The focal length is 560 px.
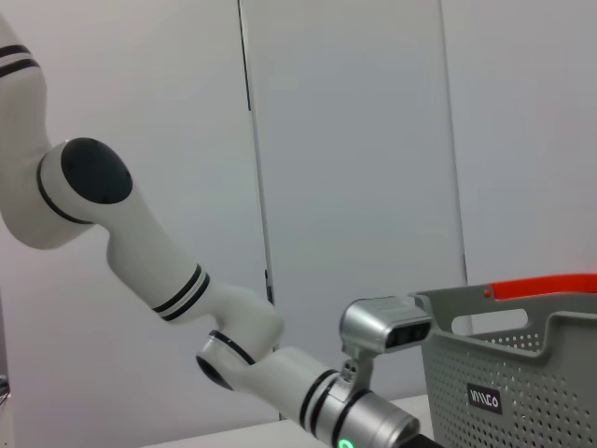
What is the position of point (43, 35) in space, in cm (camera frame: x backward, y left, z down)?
(-84.1, 38.5, -28.0)

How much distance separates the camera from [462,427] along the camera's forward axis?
1.934 ft

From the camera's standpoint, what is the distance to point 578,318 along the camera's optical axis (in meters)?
0.41

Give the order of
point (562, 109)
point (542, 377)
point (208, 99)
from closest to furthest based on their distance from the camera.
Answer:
point (542, 377)
point (562, 109)
point (208, 99)

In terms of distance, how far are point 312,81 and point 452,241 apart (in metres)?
0.36

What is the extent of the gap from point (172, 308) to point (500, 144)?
60.4 cm

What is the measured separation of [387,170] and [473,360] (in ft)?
1.51

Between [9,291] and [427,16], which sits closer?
[9,291]

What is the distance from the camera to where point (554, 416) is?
0.45 meters

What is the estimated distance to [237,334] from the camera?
0.52 metres

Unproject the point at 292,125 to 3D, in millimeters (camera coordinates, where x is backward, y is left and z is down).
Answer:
(-920, 20, -164)

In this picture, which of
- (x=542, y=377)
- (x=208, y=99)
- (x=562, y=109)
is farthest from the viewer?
(x=208, y=99)

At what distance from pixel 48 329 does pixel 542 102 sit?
30.65 inches

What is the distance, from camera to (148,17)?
2.871 ft

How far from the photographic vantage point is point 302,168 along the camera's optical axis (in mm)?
922

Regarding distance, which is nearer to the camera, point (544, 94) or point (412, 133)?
point (544, 94)

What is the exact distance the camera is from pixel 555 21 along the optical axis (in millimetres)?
770

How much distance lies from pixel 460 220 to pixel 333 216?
229 millimetres

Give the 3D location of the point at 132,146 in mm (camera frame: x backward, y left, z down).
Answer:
(-864, 261, -122)

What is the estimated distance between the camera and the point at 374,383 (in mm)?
941

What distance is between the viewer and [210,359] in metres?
0.52

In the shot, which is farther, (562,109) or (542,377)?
(562,109)

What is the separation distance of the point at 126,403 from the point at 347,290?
38.2cm
